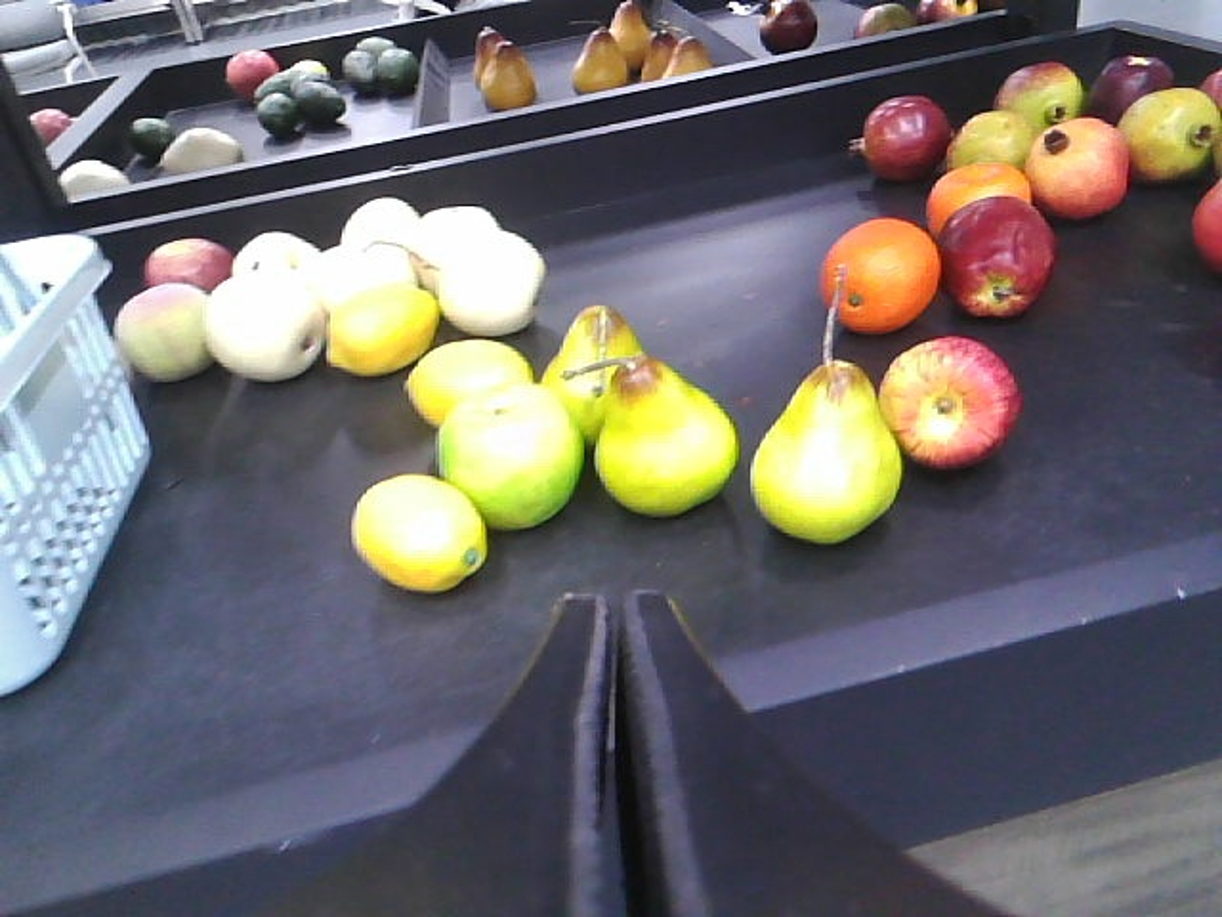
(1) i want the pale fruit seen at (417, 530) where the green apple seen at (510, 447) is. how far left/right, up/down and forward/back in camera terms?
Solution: Right: 4.5 cm; up: 4.1 cm; forward: 2.3 cm.
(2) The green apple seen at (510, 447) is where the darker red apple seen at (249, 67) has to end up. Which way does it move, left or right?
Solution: Right.
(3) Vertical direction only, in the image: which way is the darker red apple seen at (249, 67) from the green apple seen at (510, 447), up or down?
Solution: Up.
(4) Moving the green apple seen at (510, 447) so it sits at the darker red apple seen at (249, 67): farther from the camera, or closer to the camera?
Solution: Farther.
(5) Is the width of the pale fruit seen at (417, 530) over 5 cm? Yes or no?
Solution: Yes.
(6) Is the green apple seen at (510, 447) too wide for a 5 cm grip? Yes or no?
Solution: Yes.
